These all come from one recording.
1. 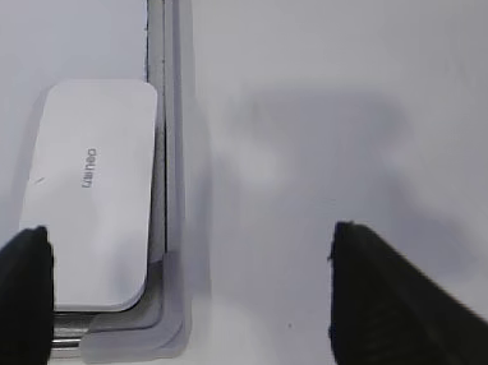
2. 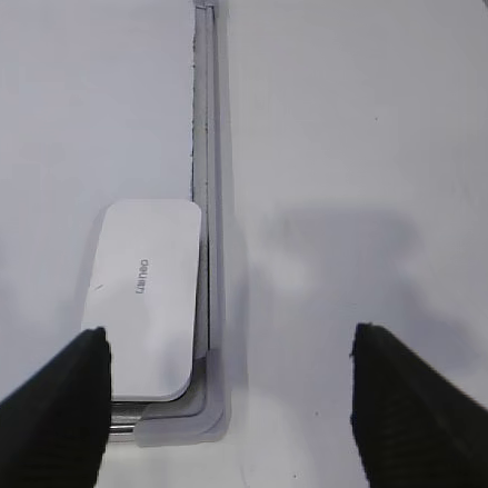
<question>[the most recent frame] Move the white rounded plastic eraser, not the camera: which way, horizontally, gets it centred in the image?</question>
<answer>right</answer>
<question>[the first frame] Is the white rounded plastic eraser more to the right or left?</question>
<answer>left</answer>
